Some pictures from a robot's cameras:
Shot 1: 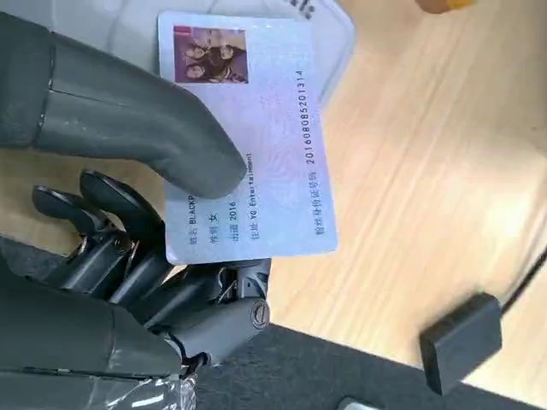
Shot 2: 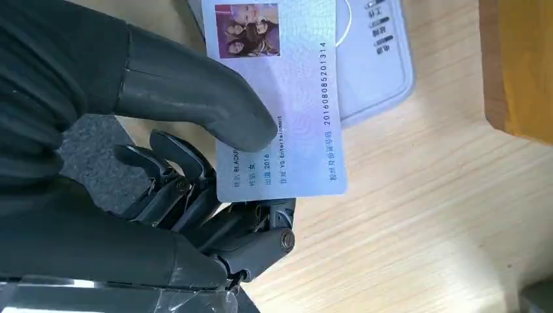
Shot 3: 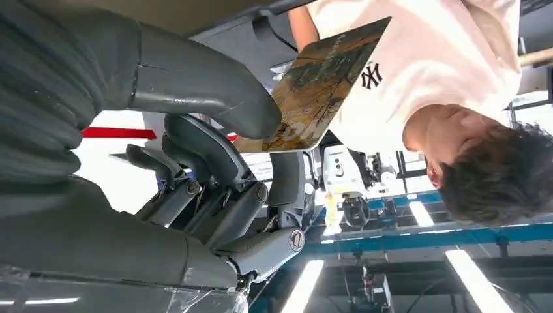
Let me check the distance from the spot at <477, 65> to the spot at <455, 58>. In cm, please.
~4.7 cm.

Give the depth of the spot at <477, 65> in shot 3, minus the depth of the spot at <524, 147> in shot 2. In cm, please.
39.8 cm.

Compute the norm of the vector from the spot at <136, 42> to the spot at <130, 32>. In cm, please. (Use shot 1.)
~0.4 cm.

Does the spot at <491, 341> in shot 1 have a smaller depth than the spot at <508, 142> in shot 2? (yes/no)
No.

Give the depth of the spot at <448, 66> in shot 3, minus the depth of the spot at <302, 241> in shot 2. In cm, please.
38.9 cm.

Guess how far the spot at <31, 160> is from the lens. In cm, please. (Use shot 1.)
~13.4 cm.

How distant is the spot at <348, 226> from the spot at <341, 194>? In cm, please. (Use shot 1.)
~2.1 cm.

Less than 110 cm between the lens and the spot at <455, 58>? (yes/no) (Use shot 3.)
Yes.

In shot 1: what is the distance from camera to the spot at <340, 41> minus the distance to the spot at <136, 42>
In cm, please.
~4.6 cm.

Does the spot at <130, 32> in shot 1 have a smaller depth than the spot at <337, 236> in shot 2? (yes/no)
Yes.

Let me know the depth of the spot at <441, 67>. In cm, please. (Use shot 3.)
~60.3 cm.

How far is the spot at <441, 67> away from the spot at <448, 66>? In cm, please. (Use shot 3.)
~1.3 cm.

